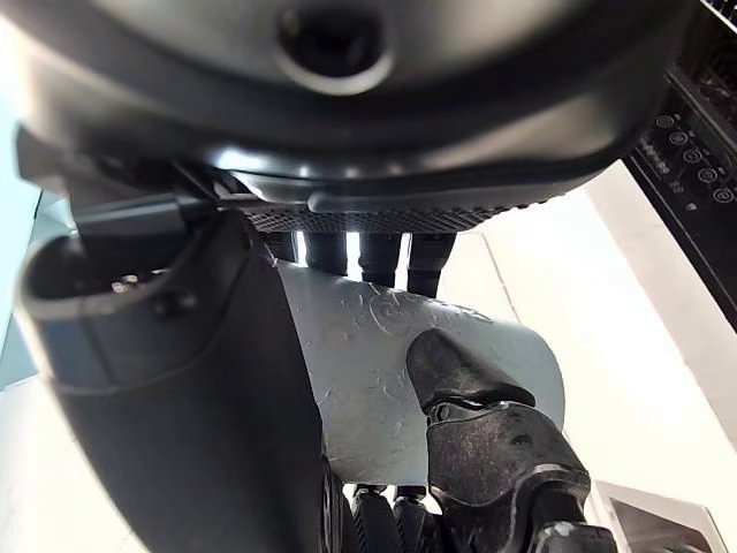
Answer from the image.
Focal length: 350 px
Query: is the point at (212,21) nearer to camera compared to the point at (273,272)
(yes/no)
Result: yes
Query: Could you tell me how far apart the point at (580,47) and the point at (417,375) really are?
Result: The actual distance between the point at (580,47) and the point at (417,375) is close to 7.4 centimeters.
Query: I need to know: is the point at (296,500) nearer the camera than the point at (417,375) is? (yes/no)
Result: yes
